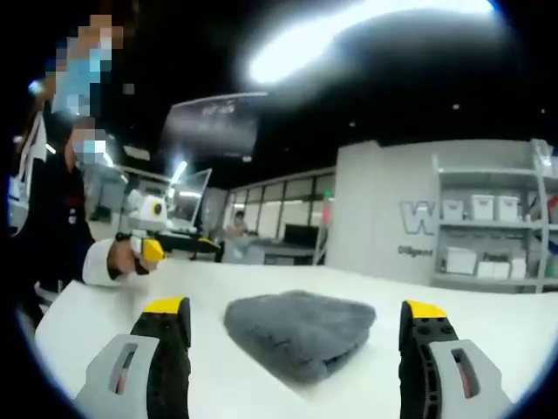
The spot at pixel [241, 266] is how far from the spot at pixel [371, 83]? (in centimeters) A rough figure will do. It comes to 240 cm.
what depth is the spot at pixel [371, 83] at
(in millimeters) Maybe 1676 mm.
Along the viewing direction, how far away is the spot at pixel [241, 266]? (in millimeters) It's about 787 mm away.
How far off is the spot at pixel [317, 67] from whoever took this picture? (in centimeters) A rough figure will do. It's 160 cm away.
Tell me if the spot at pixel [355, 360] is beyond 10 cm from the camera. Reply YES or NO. YES
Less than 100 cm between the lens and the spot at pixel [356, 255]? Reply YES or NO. NO
